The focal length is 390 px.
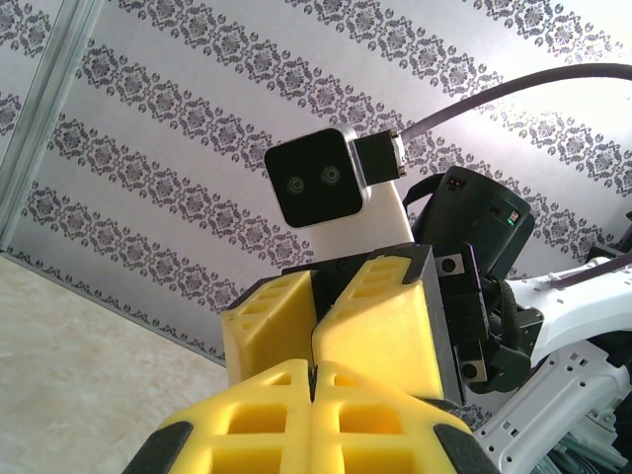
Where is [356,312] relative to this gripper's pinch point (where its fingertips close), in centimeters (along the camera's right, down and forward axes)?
(1.2, -1.4, 1.4)

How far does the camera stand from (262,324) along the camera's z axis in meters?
0.12

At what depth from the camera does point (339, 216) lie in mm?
187

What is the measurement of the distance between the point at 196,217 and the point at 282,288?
0.58 metres

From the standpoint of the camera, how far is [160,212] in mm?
695

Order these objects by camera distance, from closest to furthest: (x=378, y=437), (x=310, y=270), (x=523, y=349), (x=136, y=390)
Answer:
(x=378, y=437) < (x=310, y=270) < (x=523, y=349) < (x=136, y=390)

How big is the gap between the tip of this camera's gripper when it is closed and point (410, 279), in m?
0.05

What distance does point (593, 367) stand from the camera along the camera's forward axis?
394 mm

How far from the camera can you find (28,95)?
0.63 m

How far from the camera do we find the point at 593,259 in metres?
0.40

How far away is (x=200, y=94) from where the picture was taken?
65.6cm

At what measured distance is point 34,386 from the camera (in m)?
0.43

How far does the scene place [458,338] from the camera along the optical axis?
0.556ft

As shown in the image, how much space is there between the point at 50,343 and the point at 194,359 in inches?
7.99

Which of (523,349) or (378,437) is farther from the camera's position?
(523,349)

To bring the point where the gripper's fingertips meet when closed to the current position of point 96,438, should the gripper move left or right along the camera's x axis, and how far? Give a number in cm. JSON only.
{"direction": "left", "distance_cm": 22.8}

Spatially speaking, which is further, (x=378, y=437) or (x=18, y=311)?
(x=18, y=311)

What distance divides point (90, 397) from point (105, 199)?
36.7 centimetres

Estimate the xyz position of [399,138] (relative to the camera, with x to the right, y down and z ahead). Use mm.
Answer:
(42, -47, 180)

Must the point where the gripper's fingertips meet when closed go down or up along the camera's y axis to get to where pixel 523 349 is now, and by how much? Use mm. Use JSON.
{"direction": "down", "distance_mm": 44}

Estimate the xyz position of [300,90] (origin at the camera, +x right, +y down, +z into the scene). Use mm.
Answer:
(-15, -252, 653)

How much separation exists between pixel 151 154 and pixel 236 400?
682 mm

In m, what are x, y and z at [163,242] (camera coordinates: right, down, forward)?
(-0.265, 0.004, 0.704)

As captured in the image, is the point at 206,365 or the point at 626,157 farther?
the point at 626,157

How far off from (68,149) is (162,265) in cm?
25.9

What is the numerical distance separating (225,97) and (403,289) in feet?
2.05

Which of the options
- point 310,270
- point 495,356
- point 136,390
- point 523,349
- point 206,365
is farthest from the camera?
point 206,365
